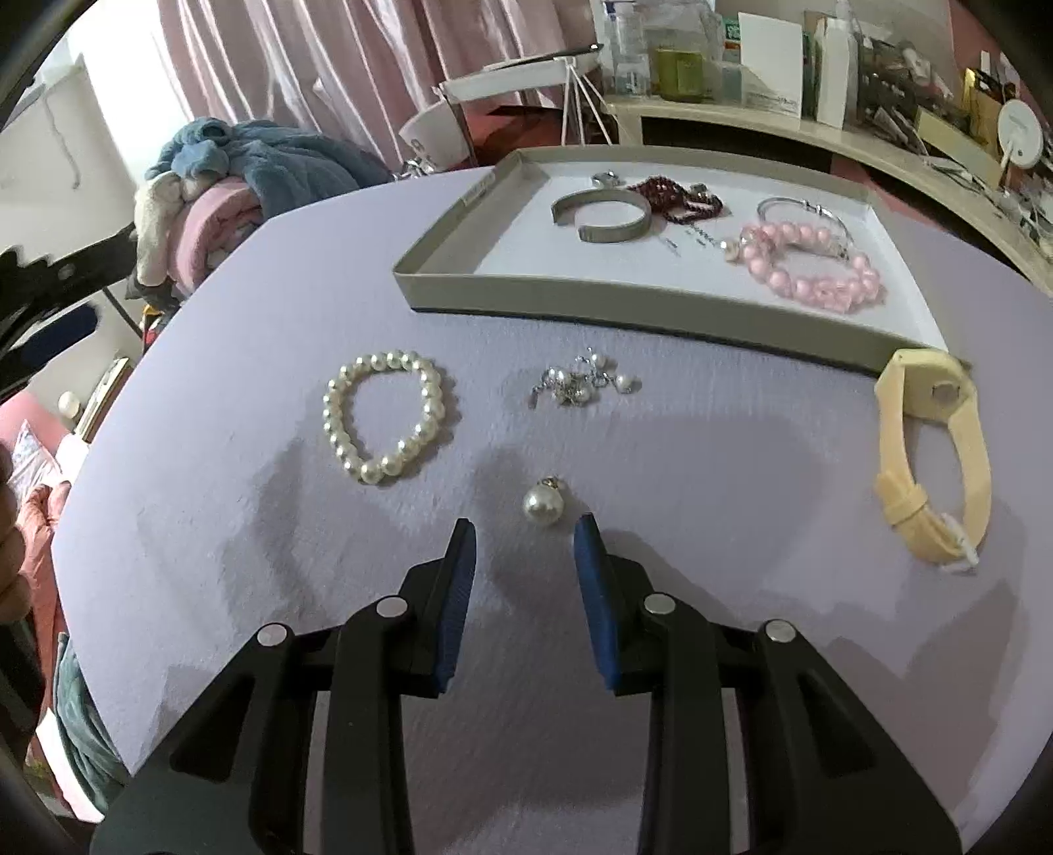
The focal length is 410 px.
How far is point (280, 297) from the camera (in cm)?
28.7
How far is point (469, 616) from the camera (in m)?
0.122
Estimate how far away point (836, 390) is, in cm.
13.6
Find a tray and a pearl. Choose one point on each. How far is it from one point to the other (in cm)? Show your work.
Tray: at (495, 253), depth ≈ 23.7 cm
Pearl: at (543, 503), depth ≈ 13.4 cm
Gap in the image plane ≈ 13.6 cm
Depth gap = 23.7 - 13.4 = 10.3 cm
Total distance = sqrt(gap in the image plane^2 + depth gap^2) = sqrt(13.6^2 + 10.3^2) = 17.1 cm
